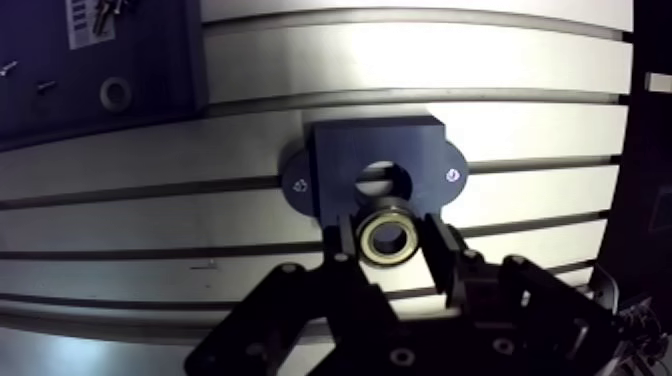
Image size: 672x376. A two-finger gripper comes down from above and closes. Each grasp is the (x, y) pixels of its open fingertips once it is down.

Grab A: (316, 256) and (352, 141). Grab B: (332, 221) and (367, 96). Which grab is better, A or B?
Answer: B

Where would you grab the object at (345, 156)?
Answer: [[372, 94], [388, 205]]

